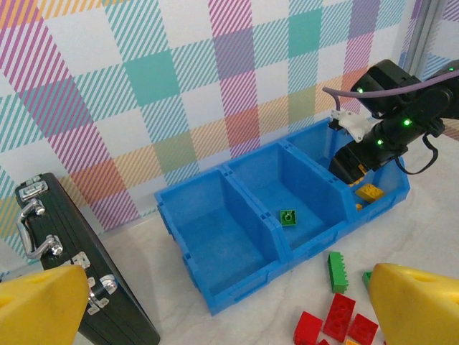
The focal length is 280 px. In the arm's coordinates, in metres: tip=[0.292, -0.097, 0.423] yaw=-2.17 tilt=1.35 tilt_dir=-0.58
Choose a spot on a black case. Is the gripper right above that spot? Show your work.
Black case: pixel (118, 320)
Going straight down, the gripper lands: below the image
Gap right in the image ≈ -0.165 m
Gap up in the image ≈ 0.107 m
Image right, in the arm's axes = (cos(yaw), sin(yaw)) = (cos(-2.17), sin(-2.17)) = (-0.564, -0.826)
Image up, in the arm's axes = (-sin(yaw), cos(yaw)) = (0.826, -0.564)
Move = gap right × image right + gap up × image up = -0.165 × (-0.564, -0.826) + 0.107 × (0.826, -0.564) = (0.181, 0.076) m
New position = tip + move = (0.292, -0.097) + (0.181, 0.076) = (0.473, -0.021) m
Length of the move = √(0.181² + 0.076²) = 0.196 m
Lined up (within 0.02 m)? 0.196 ≥ 0.02, so no
